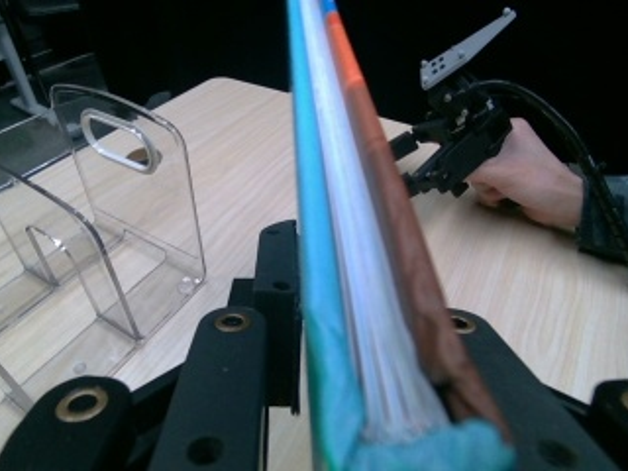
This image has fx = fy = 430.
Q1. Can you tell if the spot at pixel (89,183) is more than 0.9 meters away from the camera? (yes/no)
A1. No

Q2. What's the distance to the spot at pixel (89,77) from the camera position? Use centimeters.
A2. 217.5 centimeters

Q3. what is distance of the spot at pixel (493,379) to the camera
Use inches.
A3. 2.7 inches

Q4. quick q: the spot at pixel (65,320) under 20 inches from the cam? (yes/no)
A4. Yes

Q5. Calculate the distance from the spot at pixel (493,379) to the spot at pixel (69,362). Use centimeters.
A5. 31.4 centimeters

